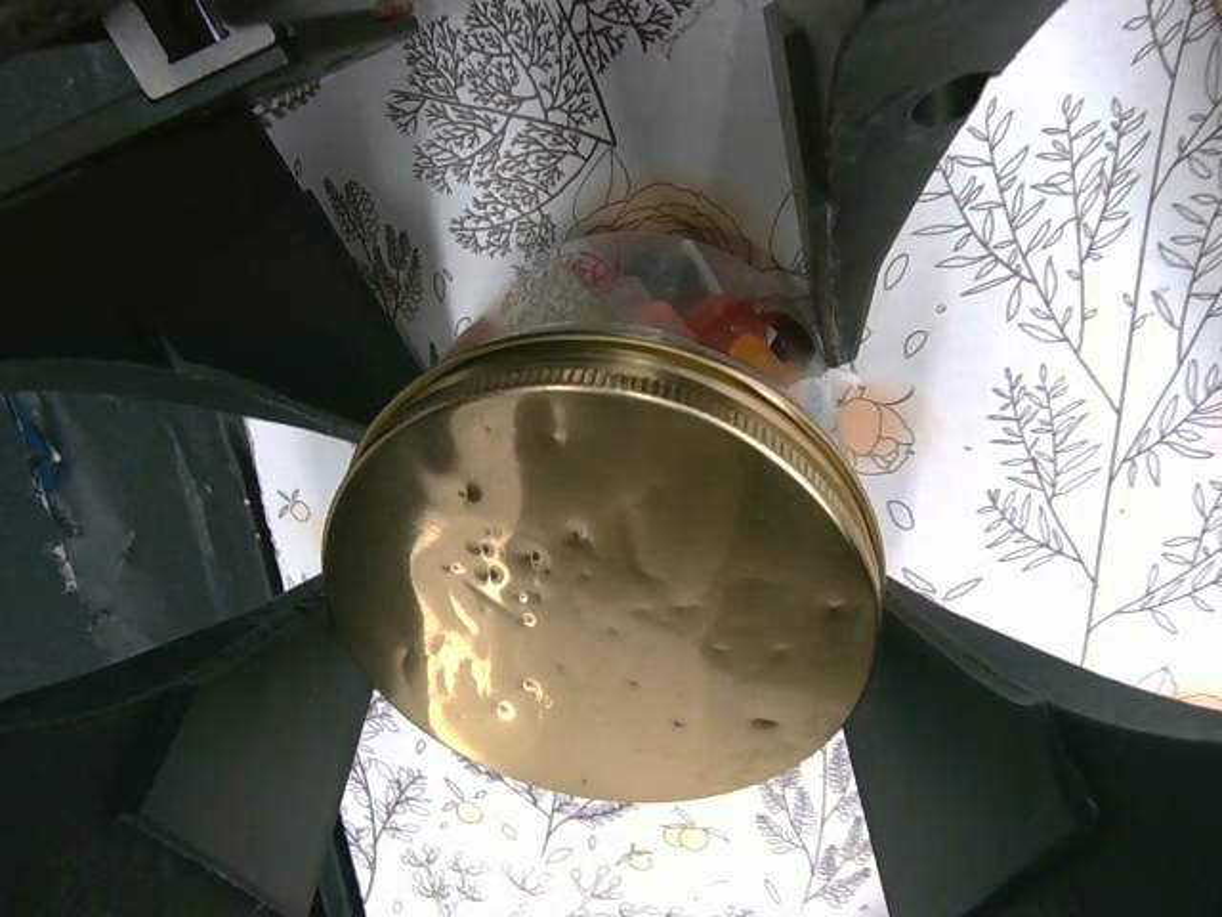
> How wide is the gold lid at (604, 558) from the gripper's point of view?
Around 7.9 cm
> how far away is the gold lid at (604, 558) from the camera in this shot
Around 10.4 cm
